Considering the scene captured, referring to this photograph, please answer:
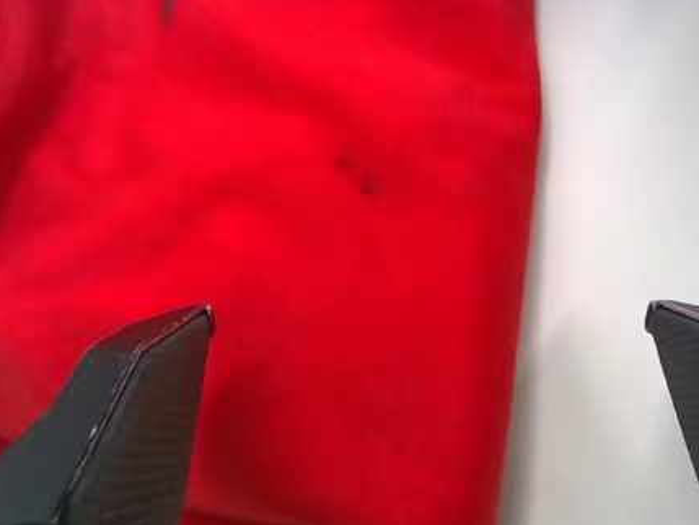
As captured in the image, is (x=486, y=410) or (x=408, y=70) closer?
(x=486, y=410)

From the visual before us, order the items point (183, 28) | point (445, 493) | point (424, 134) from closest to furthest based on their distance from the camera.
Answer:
point (445, 493)
point (424, 134)
point (183, 28)

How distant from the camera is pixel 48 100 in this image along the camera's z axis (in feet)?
0.61

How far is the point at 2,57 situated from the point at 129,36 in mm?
36

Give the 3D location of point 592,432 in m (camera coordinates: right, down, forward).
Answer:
(0.043, 0.030, 0.111)

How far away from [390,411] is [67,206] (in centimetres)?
11.0

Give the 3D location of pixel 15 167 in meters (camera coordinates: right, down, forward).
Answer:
(-0.093, -0.027, 0.179)

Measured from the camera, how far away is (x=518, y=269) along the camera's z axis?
0.12m

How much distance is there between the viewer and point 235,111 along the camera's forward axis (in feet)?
0.59

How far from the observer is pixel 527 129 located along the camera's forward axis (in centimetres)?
14.1

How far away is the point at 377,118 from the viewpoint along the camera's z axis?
0.15m

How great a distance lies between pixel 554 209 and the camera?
145 mm

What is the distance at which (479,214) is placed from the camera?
12.4 centimetres

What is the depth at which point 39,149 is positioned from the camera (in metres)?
0.18

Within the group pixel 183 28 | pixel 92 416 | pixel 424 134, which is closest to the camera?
pixel 92 416

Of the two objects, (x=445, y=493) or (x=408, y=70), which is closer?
(x=445, y=493)

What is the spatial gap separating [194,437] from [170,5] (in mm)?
151

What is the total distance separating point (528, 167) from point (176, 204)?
82 millimetres

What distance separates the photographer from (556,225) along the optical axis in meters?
0.14

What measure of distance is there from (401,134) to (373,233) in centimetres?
2.7

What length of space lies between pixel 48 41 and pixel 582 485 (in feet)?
0.62

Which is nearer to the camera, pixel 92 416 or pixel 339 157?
pixel 92 416

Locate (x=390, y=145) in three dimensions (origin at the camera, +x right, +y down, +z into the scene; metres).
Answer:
(0.009, -0.025, 0.141)
